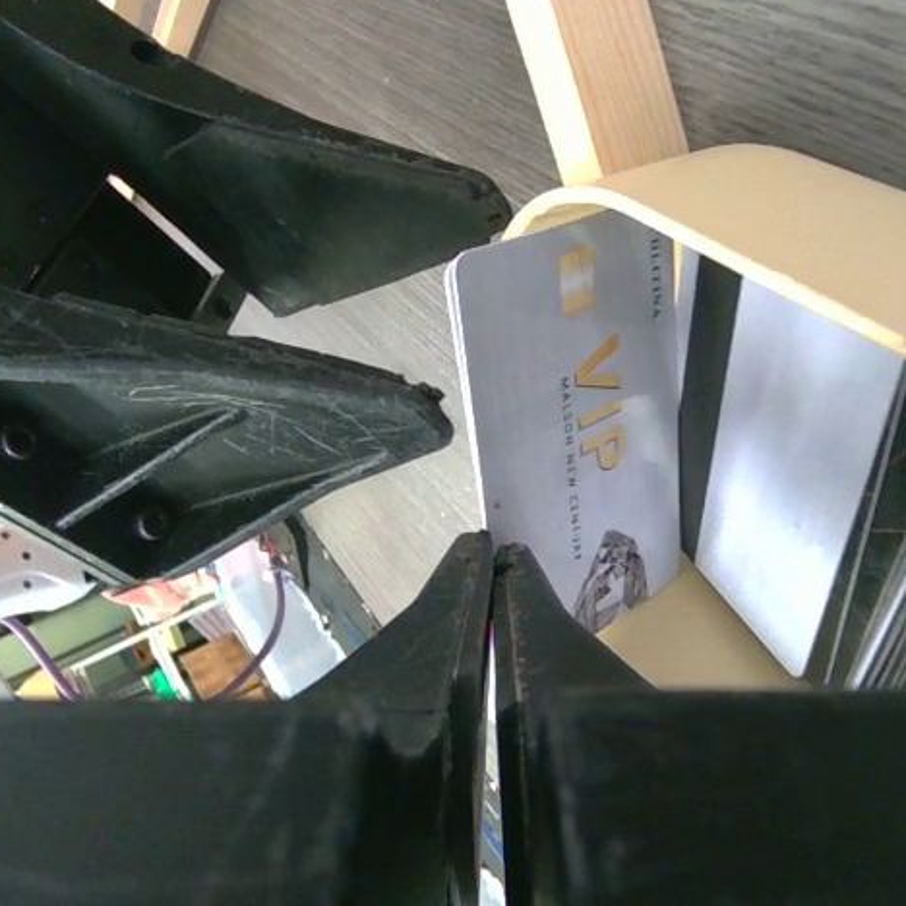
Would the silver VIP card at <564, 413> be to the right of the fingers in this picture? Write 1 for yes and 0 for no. 1
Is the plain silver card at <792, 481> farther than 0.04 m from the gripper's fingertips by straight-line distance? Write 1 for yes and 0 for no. 1
